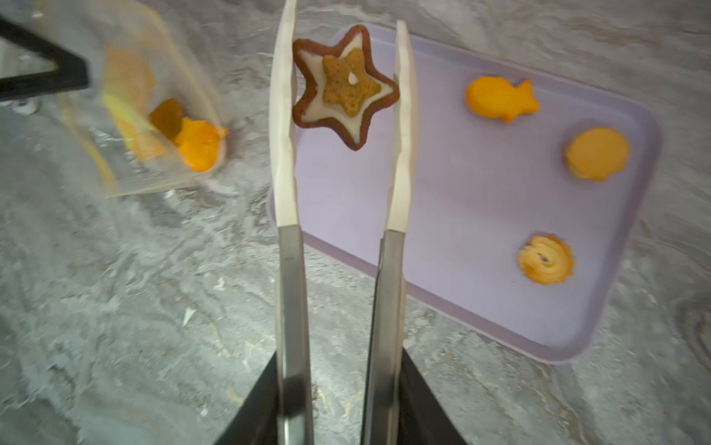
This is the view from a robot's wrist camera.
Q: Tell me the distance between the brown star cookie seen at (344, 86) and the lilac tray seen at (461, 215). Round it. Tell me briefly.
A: About 18 cm apart.
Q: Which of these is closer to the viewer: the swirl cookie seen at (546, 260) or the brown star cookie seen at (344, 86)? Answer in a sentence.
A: The closer one is the brown star cookie.
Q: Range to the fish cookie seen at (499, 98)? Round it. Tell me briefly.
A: Looks like 23 cm.
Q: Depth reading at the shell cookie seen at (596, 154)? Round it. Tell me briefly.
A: Roughly 21 cm from the viewpoint.
